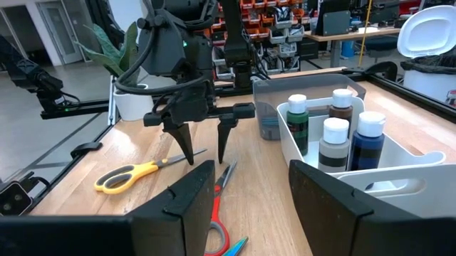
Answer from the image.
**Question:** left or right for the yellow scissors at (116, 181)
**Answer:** I'd say left.

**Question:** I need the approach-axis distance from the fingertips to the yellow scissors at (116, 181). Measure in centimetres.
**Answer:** Roughly 22.2 centimetres.

